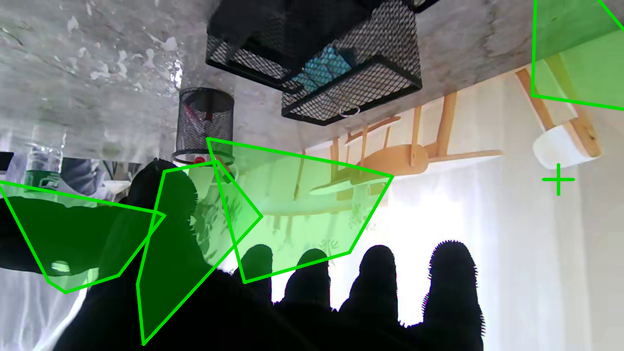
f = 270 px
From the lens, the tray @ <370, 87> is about 7.4 in away.
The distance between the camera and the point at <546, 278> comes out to 10.0 in.
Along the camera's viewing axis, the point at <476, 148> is 13.6 in out.
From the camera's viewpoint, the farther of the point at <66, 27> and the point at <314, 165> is the point at <314, 165>.
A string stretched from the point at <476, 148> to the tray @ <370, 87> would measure 9.4 in.
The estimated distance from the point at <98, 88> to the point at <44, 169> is 17.3 in.
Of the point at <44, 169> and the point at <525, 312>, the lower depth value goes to the point at <525, 312>.
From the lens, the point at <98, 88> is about 14.8 in away.
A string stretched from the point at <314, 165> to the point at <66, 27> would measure 20.3 in.
